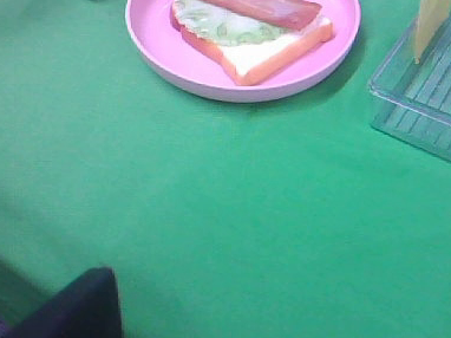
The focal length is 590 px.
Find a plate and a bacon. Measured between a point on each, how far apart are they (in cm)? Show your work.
Plate: at (178, 63), depth ≈ 50.6 cm
Bacon: at (255, 0), depth ≈ 51.9 cm
Difference across the image ≈ 8.6 cm
Depth difference = 51.9 - 50.6 = 1.3 cm
Distance = √(difference across the image² + depth difference²) = √(8.6² + 1.3²) = 8.7 cm
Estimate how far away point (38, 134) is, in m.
0.46
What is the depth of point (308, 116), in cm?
47.7
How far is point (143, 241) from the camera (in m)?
0.40
